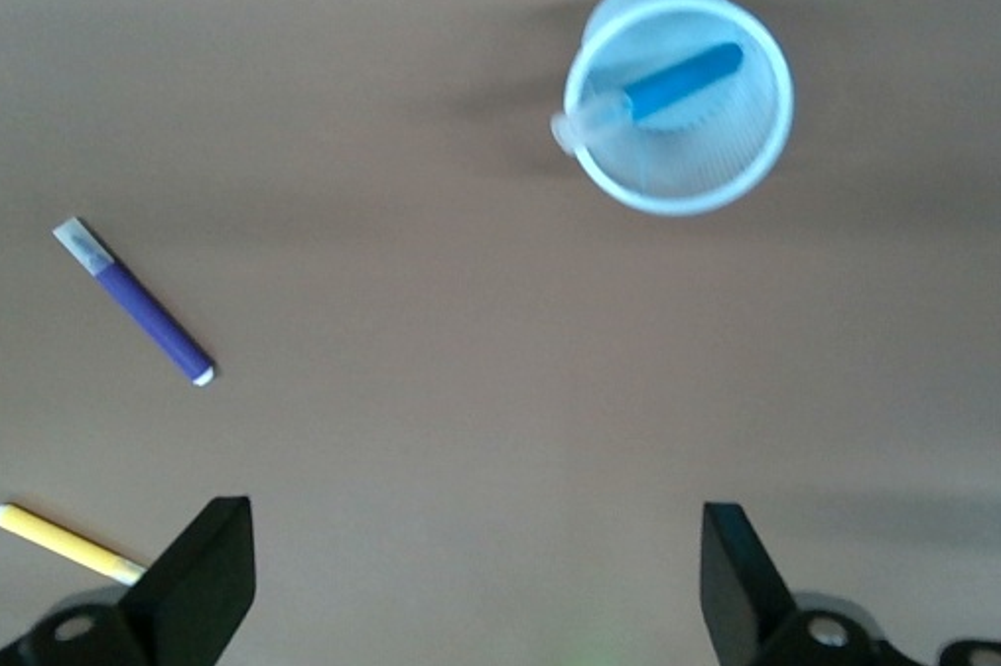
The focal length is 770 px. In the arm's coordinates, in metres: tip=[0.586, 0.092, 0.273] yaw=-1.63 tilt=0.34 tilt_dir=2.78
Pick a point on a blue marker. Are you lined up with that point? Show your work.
Blue marker: pixel (77, 239)
Where the gripper would land: (562, 136)
Offset right in the image: about -0.297 m
Offset up in the image: about -0.068 m
Image right, in the arm's axes = (cos(yaw), sin(yaw)) = (cos(-1.63), sin(-1.63)) = (-0.059, -0.998)
Image up, in the arm's axes = (-sin(yaw), cos(yaw)) = (0.998, -0.059)
Move = offset right * image right + offset up * image up = -0.297 * (-0.059, -0.998) + (-0.068) * (0.998, -0.059) = (-0.050, 0.300) m
Target = tip + move = (0.586, 0.092) + (-0.050, 0.300) = (0.536, 0.392) m
Length of the move = sqrt((-0.050)^2 + 0.300^2) = 0.304 m
Lined up (within 0.02 m)? 0.304 >= 0.02, so no
